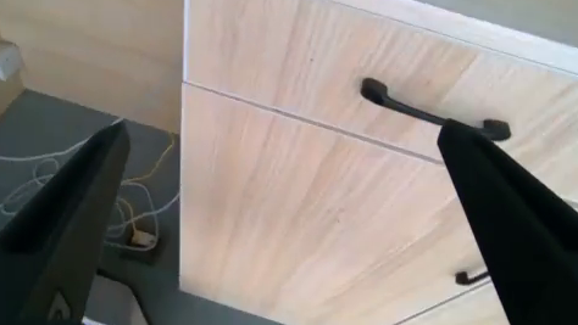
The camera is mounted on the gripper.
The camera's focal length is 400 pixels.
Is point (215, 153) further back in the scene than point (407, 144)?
Yes.
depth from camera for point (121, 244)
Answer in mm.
1105 mm.
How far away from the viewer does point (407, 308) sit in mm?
741 mm.
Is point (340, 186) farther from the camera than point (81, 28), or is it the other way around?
Point (81, 28).
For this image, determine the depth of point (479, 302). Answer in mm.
643 mm.
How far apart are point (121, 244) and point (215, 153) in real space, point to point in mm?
808 mm.
